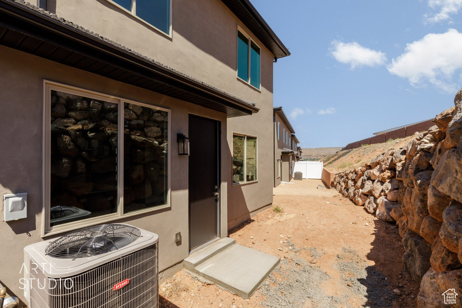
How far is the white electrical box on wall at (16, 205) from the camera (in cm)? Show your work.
Edge pixels: (15, 193), (15, 220)
True size ≈ 27.5 cm
Size in pixels = 220 - 193 = 27 px
Focal length ≈ 210 px
Depth = focal length * true size / size in pixels = 210 * 27.5 / 27 = 213.9 cm
